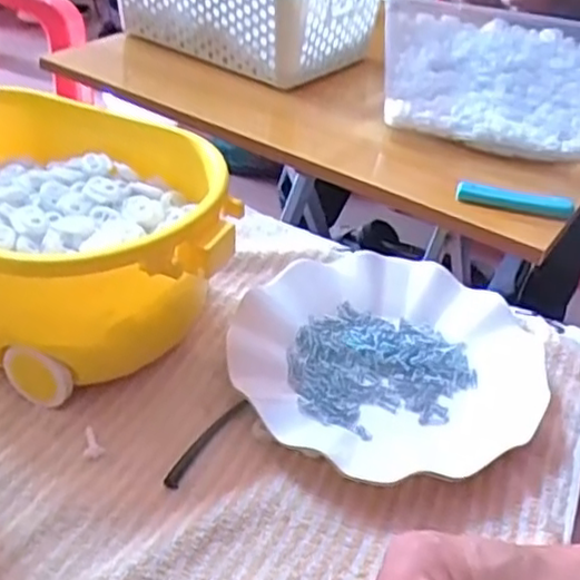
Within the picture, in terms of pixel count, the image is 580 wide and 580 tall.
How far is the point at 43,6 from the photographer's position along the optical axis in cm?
102.4

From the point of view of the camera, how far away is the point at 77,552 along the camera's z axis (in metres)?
0.34

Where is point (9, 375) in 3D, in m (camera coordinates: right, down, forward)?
(-0.152, 0.046, 0.406)

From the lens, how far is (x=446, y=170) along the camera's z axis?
70.0 centimetres

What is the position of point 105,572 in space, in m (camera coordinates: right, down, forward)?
(-0.080, 0.123, 0.328)

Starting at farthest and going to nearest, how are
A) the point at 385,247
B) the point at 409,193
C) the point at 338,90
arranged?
the point at 385,247 → the point at 338,90 → the point at 409,193

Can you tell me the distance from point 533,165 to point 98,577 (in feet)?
1.79

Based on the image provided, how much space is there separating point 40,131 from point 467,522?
1.164 feet

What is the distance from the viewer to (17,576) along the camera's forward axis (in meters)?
0.33

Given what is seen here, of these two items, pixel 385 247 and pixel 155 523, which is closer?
pixel 155 523

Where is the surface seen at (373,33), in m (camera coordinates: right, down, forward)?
(0.097, -0.297, 0.843)

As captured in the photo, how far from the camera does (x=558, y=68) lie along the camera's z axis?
0.83m

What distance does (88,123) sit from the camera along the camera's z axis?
0.48 meters

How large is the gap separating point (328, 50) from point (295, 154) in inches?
7.22

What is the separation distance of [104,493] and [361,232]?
41.99 inches

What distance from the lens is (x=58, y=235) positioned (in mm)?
419

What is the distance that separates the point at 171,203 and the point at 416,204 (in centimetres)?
25.5

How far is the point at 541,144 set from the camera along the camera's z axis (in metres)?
0.70

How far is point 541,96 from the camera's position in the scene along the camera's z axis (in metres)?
0.80

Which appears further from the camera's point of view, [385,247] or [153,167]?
[385,247]

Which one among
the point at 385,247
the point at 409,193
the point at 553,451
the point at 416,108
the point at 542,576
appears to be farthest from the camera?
the point at 385,247

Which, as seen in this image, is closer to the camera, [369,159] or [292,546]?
[292,546]

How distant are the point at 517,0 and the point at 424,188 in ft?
1.91
